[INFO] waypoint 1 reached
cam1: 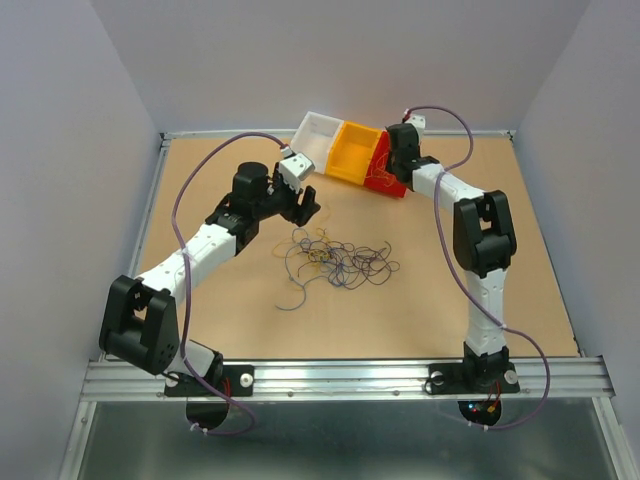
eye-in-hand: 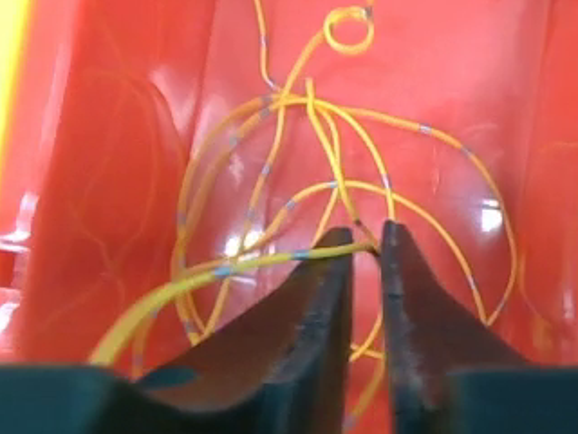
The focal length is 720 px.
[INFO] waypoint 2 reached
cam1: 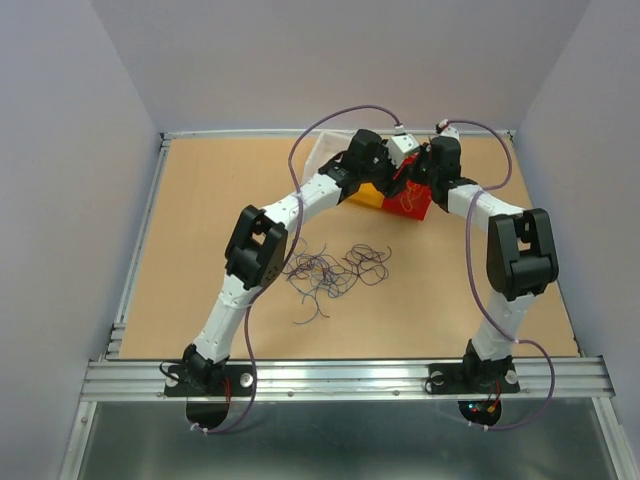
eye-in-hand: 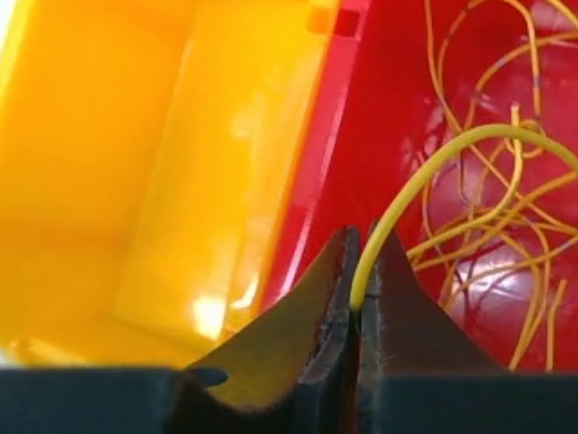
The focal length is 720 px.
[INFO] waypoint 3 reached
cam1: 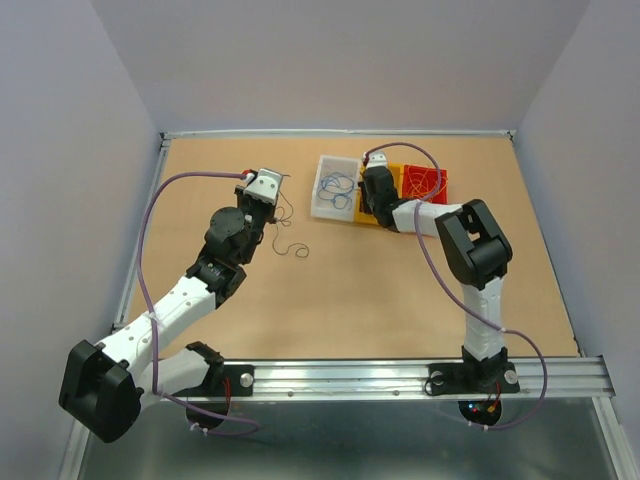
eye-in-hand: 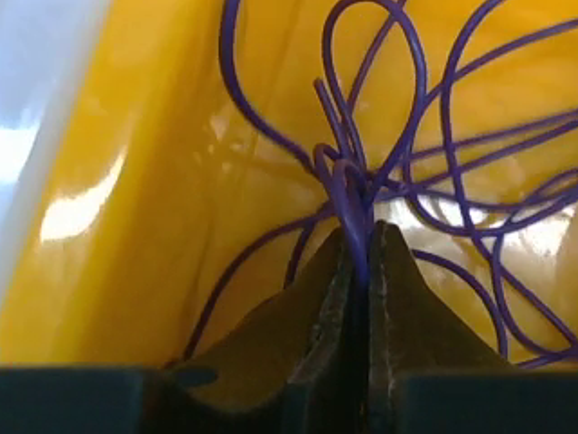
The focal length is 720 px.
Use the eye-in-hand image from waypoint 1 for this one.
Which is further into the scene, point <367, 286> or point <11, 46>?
point <367, 286>
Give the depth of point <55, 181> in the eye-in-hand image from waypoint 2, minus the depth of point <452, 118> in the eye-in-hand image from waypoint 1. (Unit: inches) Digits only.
2.6
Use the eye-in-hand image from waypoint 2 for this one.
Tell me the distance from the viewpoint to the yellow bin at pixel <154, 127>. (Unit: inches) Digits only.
11.8
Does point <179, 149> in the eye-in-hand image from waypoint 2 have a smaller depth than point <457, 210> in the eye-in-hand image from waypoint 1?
No.
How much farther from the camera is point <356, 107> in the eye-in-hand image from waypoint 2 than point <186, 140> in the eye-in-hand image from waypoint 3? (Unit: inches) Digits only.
3.2
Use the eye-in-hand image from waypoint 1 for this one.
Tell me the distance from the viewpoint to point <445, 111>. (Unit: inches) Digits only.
7.9
